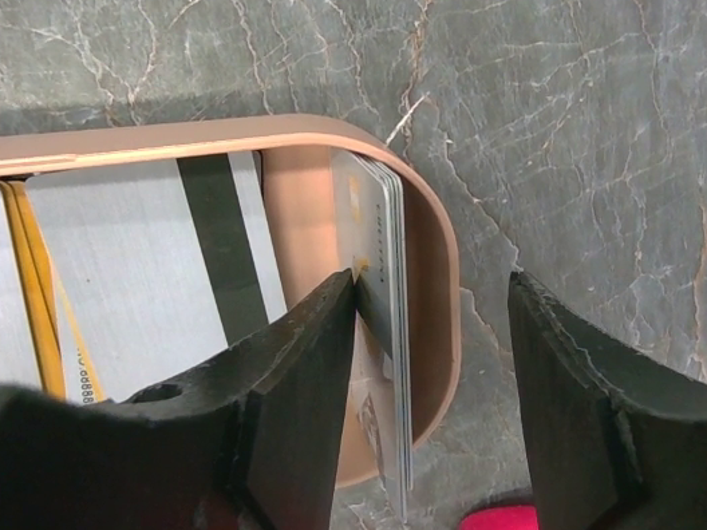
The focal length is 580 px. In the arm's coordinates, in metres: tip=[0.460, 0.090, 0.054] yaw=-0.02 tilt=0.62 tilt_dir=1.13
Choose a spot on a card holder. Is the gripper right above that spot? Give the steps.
Card holder: at (296, 141)
Spot straight below the gripper: (428, 276)
Error right in the picture ~ -0.031 m
Error up in the picture ~ 0.038 m
Picture right, in the arm's axes = (cos(yaw), sin(yaw)) = (cos(-0.02), sin(-0.02)) = (1.000, -0.020)
Picture up, in the arm's axes = (-sin(yaw), cos(yaw)) = (0.020, 1.000)
Move = error right * picture right + error up * picture up = -0.031 * (1.000, -0.020) + 0.038 * (0.020, 1.000) = (-0.030, 0.039) m
Goal = tip + move = (0.460, 0.090) + (-0.030, 0.039) = (0.430, 0.129) m
Length of the move = sqrt((-0.030)**2 + 0.039**2) = 0.049 m
Lined up (within 0.02 m)? 0.049 >= 0.02, so no
